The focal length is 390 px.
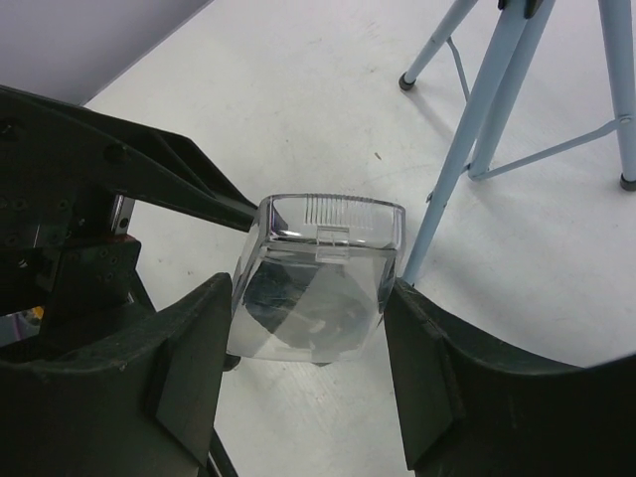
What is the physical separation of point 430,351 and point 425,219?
24.7 centimetres

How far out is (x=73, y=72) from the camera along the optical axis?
0.64 metres

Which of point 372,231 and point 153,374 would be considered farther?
point 372,231

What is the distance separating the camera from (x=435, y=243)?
0.44 meters

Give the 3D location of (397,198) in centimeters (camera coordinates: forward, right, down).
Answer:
(46.4, 9.6, -4.6)

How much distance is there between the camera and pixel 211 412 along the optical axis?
0.367ft

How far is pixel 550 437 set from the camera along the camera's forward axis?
0.162ft

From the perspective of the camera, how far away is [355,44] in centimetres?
53.3

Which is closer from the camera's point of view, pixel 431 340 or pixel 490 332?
pixel 431 340

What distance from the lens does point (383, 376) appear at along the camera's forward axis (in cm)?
41.6

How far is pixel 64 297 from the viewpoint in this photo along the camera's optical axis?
0.609 ft

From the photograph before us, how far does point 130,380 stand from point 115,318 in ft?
0.53

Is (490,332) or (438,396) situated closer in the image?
(438,396)

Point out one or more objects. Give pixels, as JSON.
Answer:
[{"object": "clear plastic case", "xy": [323, 248]}]

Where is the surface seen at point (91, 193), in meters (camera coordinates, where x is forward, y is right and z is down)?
(0.192, -0.111, -0.022)

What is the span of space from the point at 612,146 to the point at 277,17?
0.47 meters

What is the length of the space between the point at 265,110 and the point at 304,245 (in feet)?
1.56

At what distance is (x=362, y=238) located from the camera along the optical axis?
101 mm
